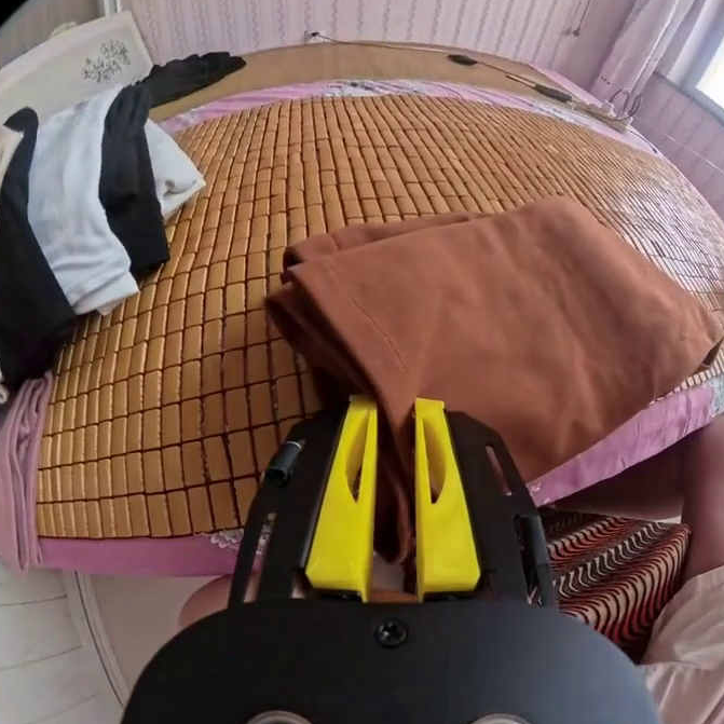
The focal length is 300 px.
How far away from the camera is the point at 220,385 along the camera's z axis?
26.5 cm

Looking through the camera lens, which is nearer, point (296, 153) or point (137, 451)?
point (137, 451)

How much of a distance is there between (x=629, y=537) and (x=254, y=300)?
0.537m

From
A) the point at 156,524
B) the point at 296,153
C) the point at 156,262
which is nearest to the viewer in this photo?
the point at 156,524

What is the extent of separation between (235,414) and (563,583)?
0.384 meters

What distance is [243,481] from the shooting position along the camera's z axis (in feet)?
0.750

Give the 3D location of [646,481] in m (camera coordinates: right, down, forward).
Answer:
(0.506, 0.205, 0.357)

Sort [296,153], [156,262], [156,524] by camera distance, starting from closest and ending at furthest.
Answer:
[156,524] → [156,262] → [296,153]

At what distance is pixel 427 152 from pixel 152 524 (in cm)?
62.1

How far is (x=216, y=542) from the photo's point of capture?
0.708 feet

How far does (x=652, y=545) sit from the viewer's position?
0.203m

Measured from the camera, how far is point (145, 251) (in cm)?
28.9

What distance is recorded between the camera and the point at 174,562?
0.689 ft

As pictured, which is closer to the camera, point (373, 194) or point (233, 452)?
point (233, 452)

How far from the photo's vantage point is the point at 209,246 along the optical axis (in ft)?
1.138

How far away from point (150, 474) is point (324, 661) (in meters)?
0.277

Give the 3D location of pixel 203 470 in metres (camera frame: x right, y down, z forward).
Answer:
(-0.139, 0.090, 0.233)

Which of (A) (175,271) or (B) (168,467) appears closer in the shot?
(B) (168,467)

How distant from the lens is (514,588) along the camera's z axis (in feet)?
0.160

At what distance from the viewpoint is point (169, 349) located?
0.284 meters

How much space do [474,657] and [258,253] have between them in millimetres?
372

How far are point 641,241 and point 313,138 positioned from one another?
0.613 meters

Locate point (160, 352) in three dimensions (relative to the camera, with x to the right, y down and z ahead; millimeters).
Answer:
(-212, -14, 283)
